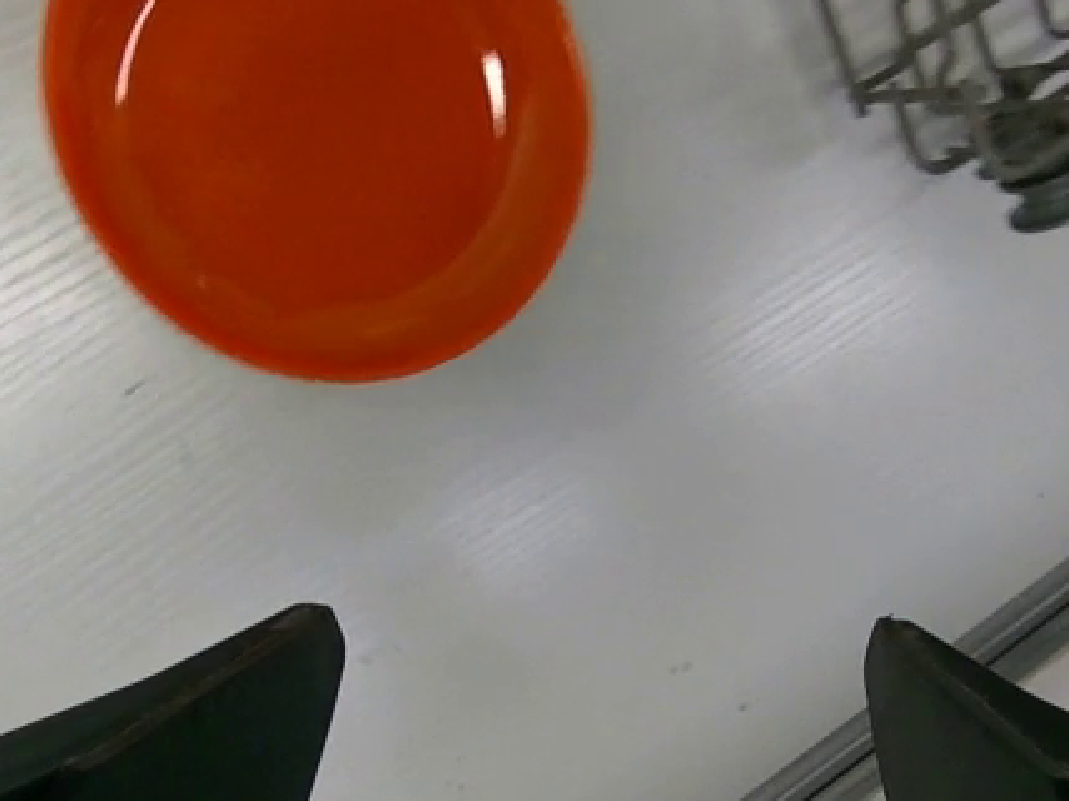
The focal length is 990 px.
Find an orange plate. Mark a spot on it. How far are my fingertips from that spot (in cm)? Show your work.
Where the fingertips would meet: at (595, 635), depth: about 14.9 cm
Orange plate: at (321, 126), depth: about 29.1 cm
Forward = object depth - fingertip depth = 29.1 - 14.9 = 14.2 cm
Right of the fingertips: about -8.7 cm
Down from the fingertips: about -13.5 cm
Total distance = sqrt(forward^2 + right^2 + down^2) = sqrt(14.2^2 + (-8.7)^2 + (-13.5)^2) = 21.4 cm
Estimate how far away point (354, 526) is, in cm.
34.8
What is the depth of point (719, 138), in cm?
34.7
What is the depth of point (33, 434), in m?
0.301
